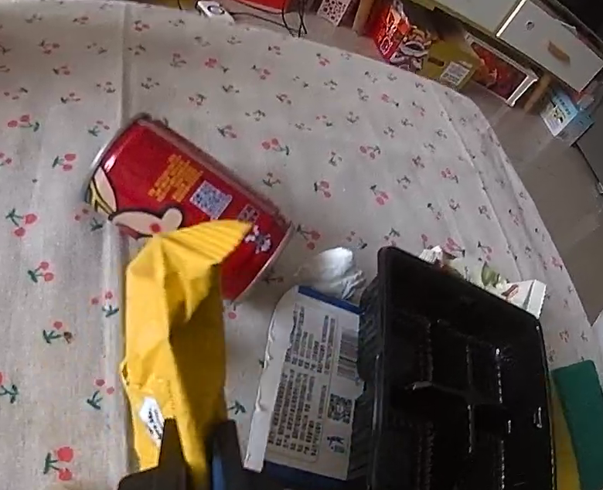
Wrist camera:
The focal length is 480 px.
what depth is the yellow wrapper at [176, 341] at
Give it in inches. approx. 4.1 in
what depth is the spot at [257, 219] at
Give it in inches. approx. 7.7 in
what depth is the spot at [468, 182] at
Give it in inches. approx. 15.2 in
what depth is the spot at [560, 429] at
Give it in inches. approx. 9.8 in
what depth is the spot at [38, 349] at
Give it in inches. approx. 6.5 in
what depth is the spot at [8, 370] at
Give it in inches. approx. 6.1 in
